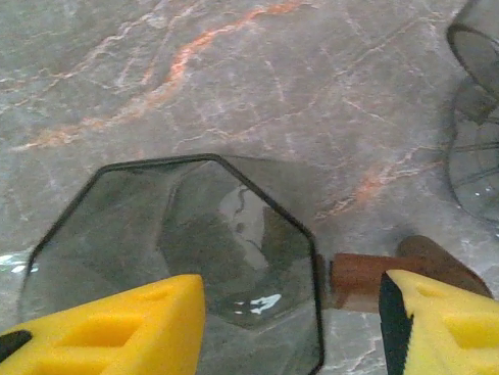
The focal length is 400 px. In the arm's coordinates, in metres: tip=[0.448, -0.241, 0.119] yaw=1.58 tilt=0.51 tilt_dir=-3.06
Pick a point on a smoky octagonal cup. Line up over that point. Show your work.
Smoky octagonal cup: at (180, 255)
Where the gripper would land: (292, 282)
Error right in the image ≈ -0.029 m
Error up in the image ≈ 0.007 m
Image right, in the arm's axes = (cos(yaw), sin(yaw)) = (cos(1.58), sin(1.58)) = (-0.009, 1.000)
Image up, in the arm's axes = (-sin(yaw), cos(yaw)) = (-1.000, -0.009)
Move = error right * image right + error up * image up = -0.029 * (-0.009, 1.000) + 0.007 * (-1.000, -0.009) = (-0.007, -0.029) m
Target = tip + move = (0.448, -0.241) + (-0.007, -0.029) = (0.441, -0.270) m
Distance to move = sqrt((-0.007)^2 + (-0.029)^2) = 0.030 m
Lined up before the move (within 0.02 m)? 0.030 >= 0.02, so no
